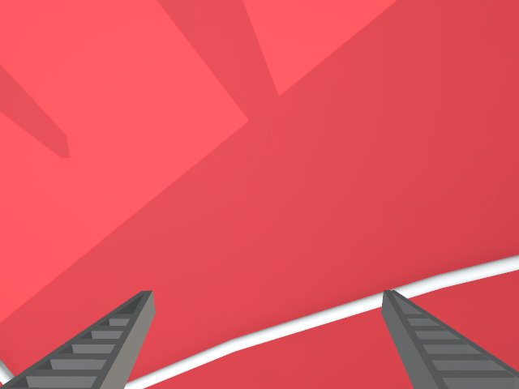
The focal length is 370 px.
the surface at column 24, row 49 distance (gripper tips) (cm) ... 11.6
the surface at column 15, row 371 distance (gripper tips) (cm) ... 13.9
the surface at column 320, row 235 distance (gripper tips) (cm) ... 3.6
